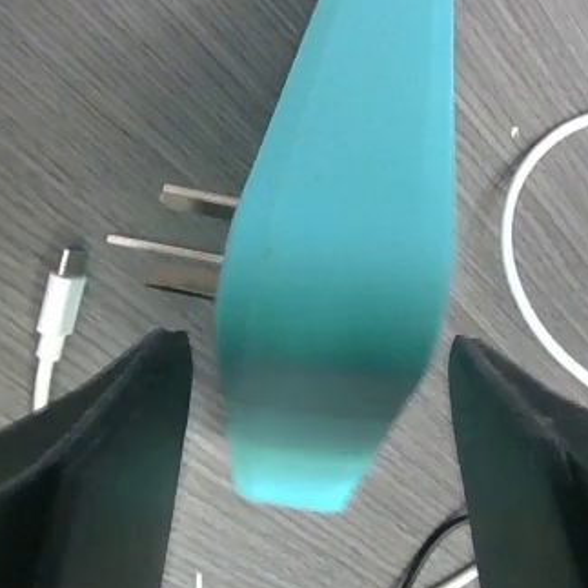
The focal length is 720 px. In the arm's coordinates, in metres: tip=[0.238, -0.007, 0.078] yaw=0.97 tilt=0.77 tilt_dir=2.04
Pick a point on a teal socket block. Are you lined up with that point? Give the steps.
Teal socket block: at (339, 253)
Going straight down, the gripper lands at: (225, 285)
Gap right in the image: about -0.011 m (as if seen from straight overhead; perspective puts the point's pixel right of the landing spot)
Gap up in the image: about 0.028 m
Image right, in the arm's axes = (cos(yaw), sin(yaw)) = (cos(0.97), sin(0.97)) = (0.565, 0.825)
Image up, in the arm's axes = (-sin(yaw), cos(yaw)) = (-0.825, 0.565)
Move = gap right * image right + gap up * image up = -0.011 * (0.565, 0.825) + 0.028 * (-0.825, 0.565) = (-0.029, 0.007) m
Goal = tip + move = (0.238, -0.007) + (-0.029, 0.007) = (0.209, 0.000) m
Length of the move = sqrt((-0.029)^2 + 0.007^2) = 0.030 m
Lined up (within 0.02 m)? 0.030 >= 0.02, so no
